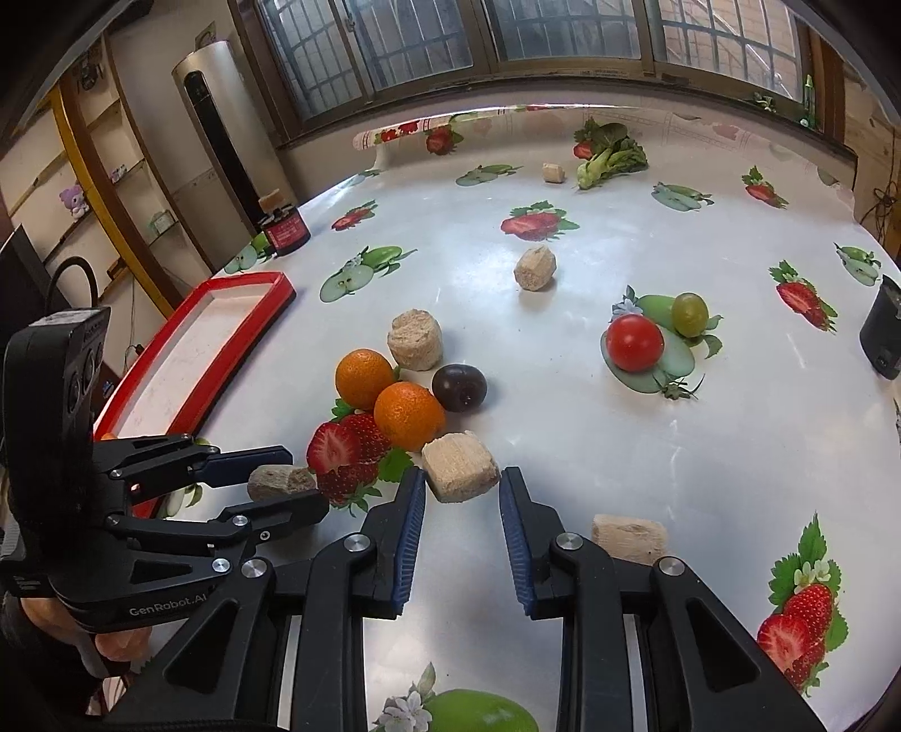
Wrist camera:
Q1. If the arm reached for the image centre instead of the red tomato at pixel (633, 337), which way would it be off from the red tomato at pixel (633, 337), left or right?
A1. Left.

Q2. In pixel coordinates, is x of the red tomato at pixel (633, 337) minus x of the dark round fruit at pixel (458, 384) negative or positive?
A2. Positive.

